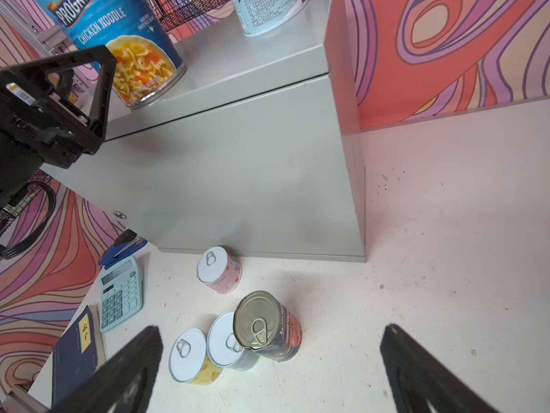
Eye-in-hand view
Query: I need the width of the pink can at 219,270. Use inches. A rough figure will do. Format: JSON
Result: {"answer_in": 4}
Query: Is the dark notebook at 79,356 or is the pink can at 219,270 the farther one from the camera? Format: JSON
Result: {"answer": "dark notebook"}
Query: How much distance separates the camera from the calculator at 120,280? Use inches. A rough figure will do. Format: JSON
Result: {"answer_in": 24}
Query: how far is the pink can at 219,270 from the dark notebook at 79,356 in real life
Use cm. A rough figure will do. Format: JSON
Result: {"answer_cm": 41}
